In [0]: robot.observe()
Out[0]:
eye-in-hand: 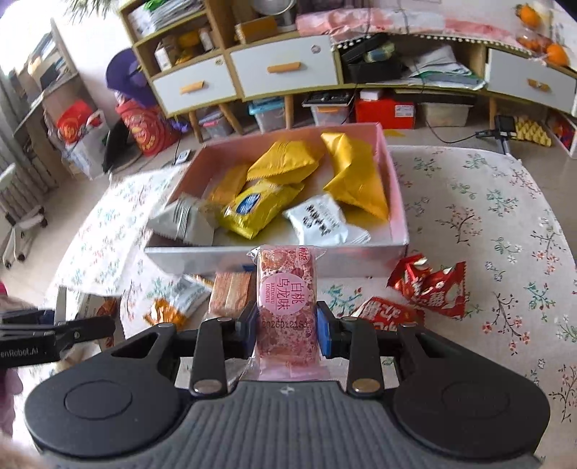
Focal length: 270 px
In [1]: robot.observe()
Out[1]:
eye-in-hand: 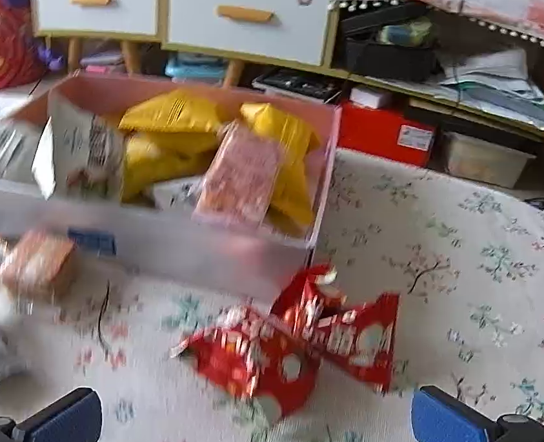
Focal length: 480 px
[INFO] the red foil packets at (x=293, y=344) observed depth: 215 mm
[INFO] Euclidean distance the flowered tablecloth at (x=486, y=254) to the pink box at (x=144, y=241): 244 mm
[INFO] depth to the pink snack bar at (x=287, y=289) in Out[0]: 131 mm
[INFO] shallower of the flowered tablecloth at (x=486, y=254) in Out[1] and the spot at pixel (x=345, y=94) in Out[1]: the flowered tablecloth at (x=486, y=254) in Out[1]
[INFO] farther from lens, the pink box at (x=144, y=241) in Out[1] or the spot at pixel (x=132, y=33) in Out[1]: the spot at pixel (x=132, y=33) in Out[1]
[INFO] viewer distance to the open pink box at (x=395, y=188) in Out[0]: 232 mm
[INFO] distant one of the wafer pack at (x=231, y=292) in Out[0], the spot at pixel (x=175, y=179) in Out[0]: the spot at pixel (x=175, y=179) in Out[0]
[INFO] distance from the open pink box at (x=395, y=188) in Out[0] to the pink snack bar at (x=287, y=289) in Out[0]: 161 mm
